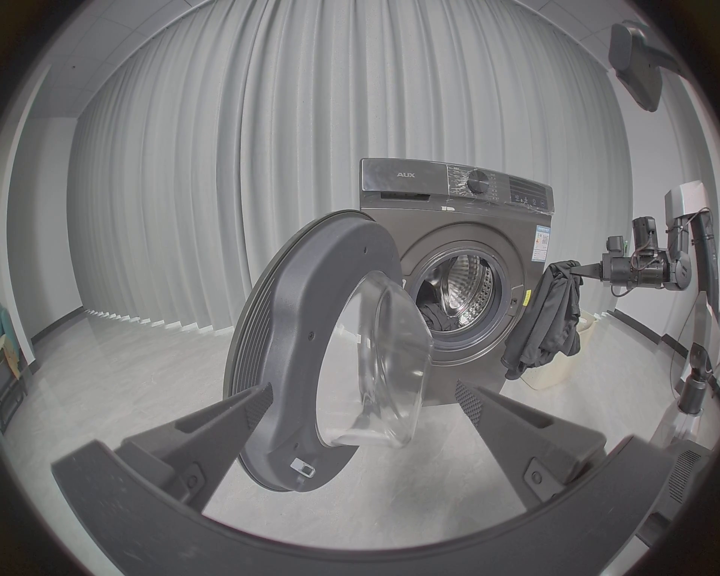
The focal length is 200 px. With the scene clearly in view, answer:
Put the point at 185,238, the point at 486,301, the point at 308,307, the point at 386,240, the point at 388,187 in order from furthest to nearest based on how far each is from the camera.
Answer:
the point at 185,238, the point at 486,301, the point at 388,187, the point at 386,240, the point at 308,307

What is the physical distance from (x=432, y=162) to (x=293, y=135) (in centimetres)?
80.7

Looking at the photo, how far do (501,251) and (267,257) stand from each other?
3.499 ft

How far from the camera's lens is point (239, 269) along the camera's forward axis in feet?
3.345

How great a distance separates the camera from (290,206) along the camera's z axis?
3.143ft

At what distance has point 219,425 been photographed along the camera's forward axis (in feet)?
0.175

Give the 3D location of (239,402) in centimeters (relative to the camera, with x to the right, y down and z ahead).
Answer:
(-5.4, 5.2, 7.1)

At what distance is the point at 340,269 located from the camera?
0.195 meters

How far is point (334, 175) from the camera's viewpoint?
913 millimetres

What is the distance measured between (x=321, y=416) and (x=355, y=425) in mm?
48

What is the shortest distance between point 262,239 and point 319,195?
0.387m

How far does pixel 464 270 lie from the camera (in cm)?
79.2

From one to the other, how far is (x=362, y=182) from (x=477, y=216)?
30.6cm

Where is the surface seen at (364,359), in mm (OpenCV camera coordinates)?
(6, 86, 225)

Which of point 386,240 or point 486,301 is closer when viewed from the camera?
point 386,240

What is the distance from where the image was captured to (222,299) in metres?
1.083

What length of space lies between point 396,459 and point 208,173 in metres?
1.574

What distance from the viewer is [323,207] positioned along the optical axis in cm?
97.3

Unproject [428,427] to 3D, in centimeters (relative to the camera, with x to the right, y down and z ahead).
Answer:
(25.3, 51.9, 59.9)

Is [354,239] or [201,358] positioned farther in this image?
[201,358]

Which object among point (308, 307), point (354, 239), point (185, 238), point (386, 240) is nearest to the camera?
point (308, 307)

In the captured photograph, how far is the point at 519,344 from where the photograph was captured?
0.381 m

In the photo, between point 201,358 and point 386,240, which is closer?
point 386,240
